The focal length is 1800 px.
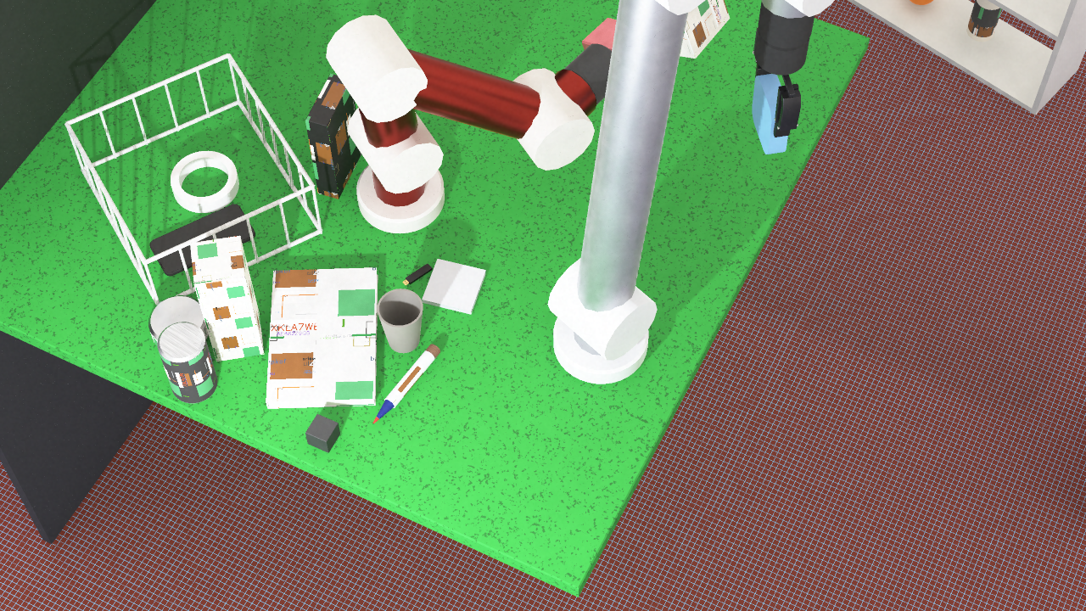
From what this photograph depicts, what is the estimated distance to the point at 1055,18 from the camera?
3793mm

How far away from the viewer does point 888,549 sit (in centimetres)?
340.0

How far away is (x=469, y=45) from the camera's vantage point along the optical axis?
293.1 cm

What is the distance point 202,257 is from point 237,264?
50 millimetres

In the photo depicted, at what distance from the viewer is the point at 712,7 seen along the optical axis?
2780 millimetres

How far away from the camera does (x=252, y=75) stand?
114.02 inches

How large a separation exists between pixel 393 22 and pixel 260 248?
0.486m

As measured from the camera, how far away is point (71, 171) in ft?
9.158

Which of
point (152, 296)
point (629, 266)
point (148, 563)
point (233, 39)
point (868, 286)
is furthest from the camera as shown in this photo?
point (868, 286)

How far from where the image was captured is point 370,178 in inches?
107.91

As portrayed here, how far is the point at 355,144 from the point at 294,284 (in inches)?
8.89

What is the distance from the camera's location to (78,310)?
2.653 metres

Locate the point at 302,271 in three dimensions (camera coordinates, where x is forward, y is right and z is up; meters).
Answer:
(2.667, -0.357, 0.050)

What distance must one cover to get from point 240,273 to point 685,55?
79.6 centimetres

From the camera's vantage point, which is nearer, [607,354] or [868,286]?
[607,354]

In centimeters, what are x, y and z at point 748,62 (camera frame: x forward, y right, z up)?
(291.2, 33.4, 39.4)

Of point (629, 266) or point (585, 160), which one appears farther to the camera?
point (585, 160)
